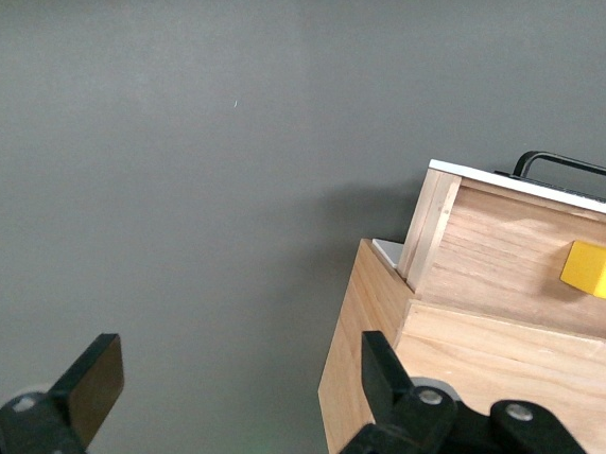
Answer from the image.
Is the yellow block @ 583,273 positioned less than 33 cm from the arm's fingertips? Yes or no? no
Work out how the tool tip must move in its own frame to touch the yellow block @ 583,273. 34.4 cm to the right, 3.5 cm down and 26.8 cm forward
